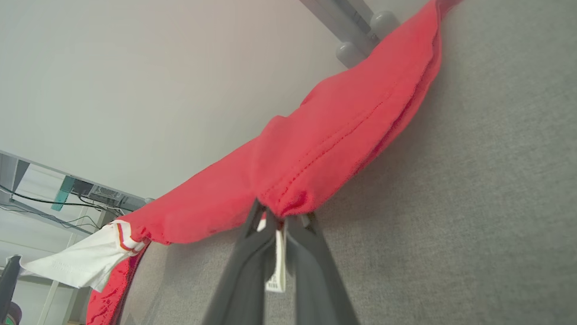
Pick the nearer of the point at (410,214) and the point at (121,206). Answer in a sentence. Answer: I'd say the point at (410,214).
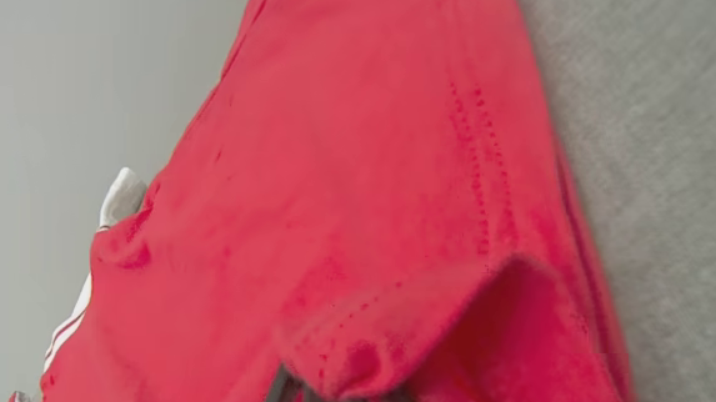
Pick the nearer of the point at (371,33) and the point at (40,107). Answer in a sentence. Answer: I'd say the point at (371,33).
